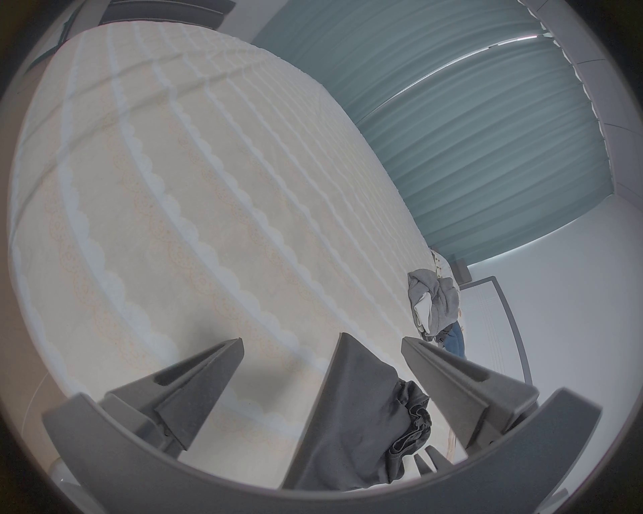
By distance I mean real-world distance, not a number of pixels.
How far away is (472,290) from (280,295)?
1.662 metres

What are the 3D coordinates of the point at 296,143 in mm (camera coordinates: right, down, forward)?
(-48, -231, 313)

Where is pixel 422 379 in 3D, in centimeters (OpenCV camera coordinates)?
(5.1, 6.1, 6.8)

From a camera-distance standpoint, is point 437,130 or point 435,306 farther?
point 437,130

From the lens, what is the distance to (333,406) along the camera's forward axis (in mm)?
152

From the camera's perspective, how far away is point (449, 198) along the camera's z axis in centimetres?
124.1

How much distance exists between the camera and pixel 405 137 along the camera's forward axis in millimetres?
1155

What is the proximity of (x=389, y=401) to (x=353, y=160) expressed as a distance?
67.5 centimetres

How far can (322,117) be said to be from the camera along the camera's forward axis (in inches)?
20.79

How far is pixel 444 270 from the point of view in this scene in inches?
42.56

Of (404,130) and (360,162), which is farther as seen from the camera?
(404,130)

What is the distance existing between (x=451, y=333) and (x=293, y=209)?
748mm

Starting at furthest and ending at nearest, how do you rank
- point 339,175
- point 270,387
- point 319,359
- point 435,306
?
point 435,306 > point 339,175 > point 319,359 > point 270,387

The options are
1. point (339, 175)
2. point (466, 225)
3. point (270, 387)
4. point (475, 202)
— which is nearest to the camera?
point (270, 387)

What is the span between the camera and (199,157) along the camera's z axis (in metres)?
0.155

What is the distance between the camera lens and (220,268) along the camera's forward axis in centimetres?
14.2

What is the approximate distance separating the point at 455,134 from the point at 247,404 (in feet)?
5.803

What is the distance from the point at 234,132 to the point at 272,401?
0.333m

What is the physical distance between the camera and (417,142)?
3.719ft

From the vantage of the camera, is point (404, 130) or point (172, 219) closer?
point (172, 219)

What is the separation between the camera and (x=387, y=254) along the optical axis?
1.491ft

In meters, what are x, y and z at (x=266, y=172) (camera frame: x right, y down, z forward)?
(-0.075, -0.120, 0.226)

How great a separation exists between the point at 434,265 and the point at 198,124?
1396 millimetres
